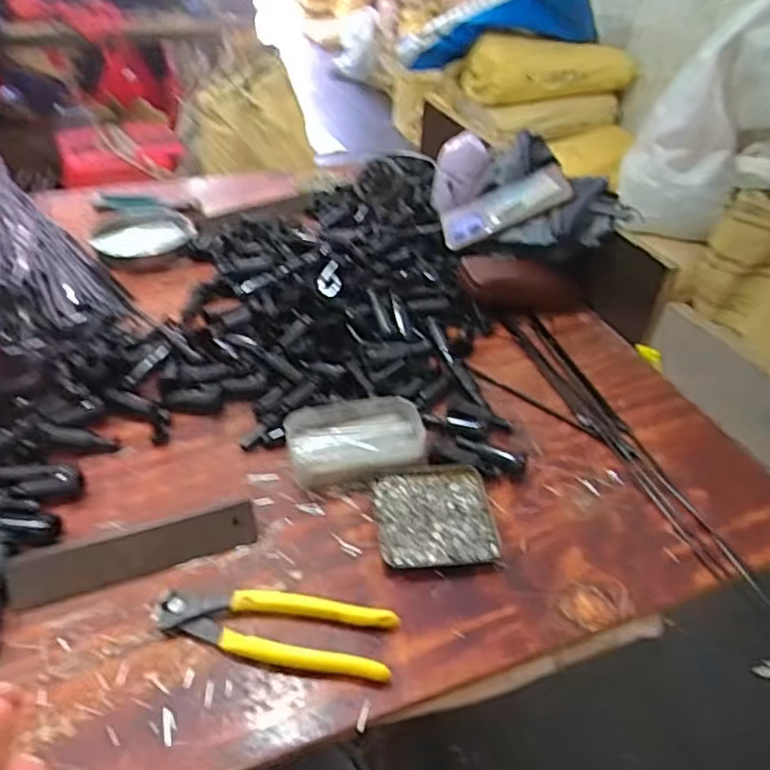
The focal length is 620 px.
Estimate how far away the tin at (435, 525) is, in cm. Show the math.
Edge pixels: (372, 516), (494, 517)
True span across the view ≈ 10.3 cm
Apparent span = √((494 - 372)² + (517 - 516)²) = 122 px
Distance from the camera = focal length · true span / apparent span = 620 · 10.3 / 122 = 52.3 cm
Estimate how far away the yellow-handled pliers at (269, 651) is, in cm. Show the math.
Edge pixels: (157, 627), (388, 667)
True span across the view ≈ 16.5 cm
Apparent span = √((388 - 157)² + (667 - 627)²) = 234 px
Distance from the camera = focal length · true span / apparent span = 620 · 16.5 / 234 = 43.7 cm
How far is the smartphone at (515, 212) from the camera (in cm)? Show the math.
Edge pixels: (443, 236), (567, 179)
True span across the view ≈ 17.5 cm
Apparent span = √((567 - 443)² + (236 - 179)²) = 136 px
Distance from the camera = focal length · true span / apparent span = 620 · 17.5 / 136 = 79.8 cm
